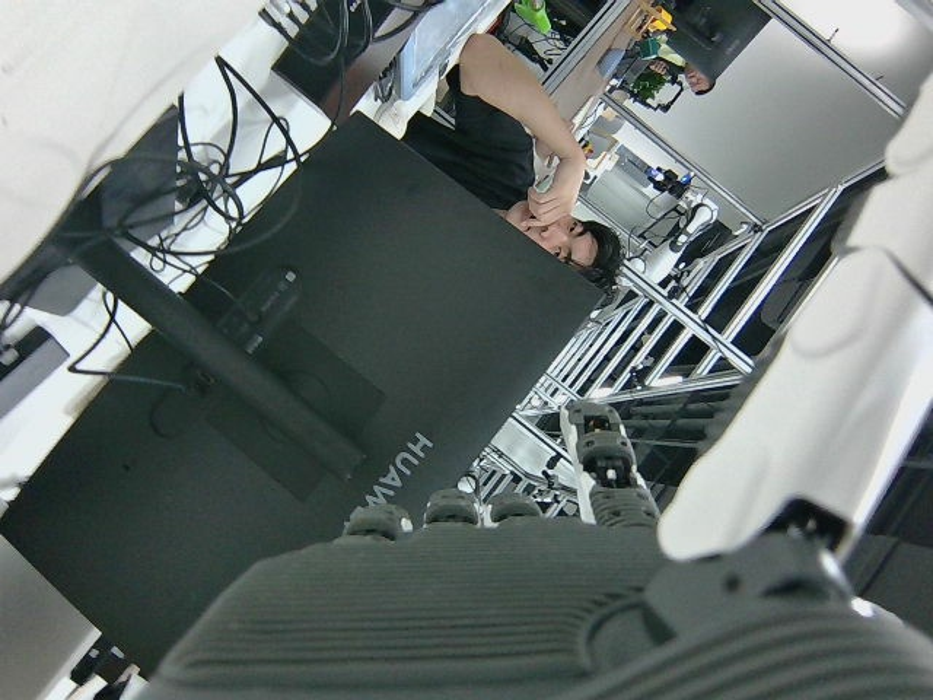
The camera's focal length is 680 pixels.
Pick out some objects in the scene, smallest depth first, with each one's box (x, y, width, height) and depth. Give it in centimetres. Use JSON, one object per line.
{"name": "black cable", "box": [0, 277, 42, 70], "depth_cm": 55.0}
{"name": "black computer monitor", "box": [0, 117, 601, 552], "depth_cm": 63.2}

